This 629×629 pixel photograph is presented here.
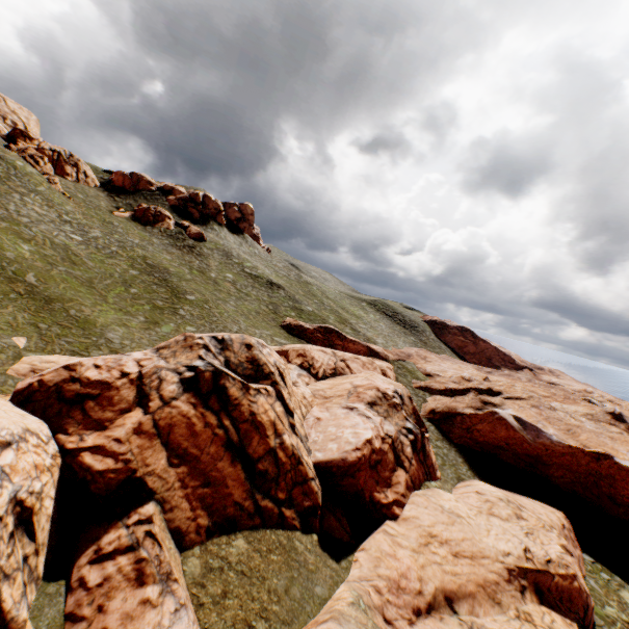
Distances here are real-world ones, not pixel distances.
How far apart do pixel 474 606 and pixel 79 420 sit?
22.9 meters

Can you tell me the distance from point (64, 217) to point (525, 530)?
185ft

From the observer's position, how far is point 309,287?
7107cm

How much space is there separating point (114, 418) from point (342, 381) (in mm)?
22146

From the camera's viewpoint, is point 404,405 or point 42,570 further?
point 404,405

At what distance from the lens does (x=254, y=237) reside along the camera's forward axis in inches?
3110

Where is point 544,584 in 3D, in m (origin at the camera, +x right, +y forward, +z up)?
(13.98, 20.55, -16.50)

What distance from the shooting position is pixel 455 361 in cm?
6654

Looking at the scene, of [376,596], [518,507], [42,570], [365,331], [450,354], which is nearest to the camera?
[42,570]

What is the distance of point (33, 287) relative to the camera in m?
26.1

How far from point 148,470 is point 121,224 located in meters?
45.9

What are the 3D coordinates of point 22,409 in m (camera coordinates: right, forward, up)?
(-13.22, 14.74, -4.29)

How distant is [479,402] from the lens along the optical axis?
40.9 m

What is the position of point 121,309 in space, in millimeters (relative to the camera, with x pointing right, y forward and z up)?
(-18066, 30633, 458)

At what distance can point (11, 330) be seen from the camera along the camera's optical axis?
2178 cm

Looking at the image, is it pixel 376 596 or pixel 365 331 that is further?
pixel 365 331

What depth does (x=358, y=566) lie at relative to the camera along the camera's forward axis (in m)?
18.5

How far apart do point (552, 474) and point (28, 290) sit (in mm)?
54122

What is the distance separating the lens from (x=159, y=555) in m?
13.3

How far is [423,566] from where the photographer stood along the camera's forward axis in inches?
740

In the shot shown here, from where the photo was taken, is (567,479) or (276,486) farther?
(567,479)

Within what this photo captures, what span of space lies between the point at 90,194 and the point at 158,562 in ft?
191

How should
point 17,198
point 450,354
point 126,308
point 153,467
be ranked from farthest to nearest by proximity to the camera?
point 450,354 → point 17,198 → point 126,308 → point 153,467
